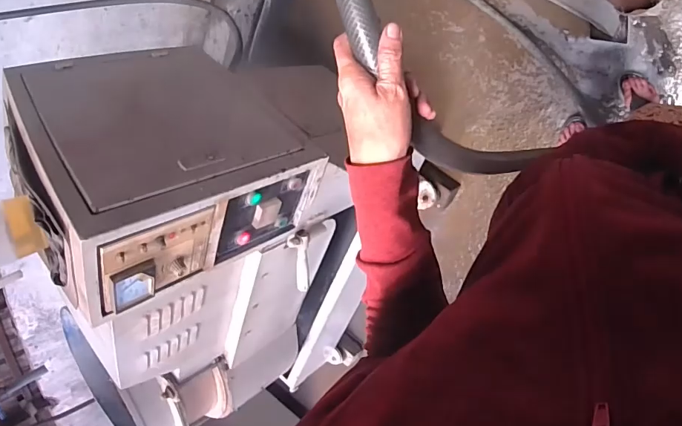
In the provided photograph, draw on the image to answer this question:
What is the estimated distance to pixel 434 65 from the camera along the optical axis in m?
1.407

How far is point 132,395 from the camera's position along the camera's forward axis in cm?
102.2

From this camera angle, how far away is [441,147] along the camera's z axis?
398mm

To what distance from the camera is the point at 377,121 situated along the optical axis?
329 mm

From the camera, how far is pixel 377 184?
0.336m

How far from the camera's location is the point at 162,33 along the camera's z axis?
1690 millimetres

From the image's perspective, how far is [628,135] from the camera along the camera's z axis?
36.4 centimetres

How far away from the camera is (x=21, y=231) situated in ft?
2.052

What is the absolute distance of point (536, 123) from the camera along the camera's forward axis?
4.046ft

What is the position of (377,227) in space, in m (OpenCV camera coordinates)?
(0.027, 0.011, 0.349)
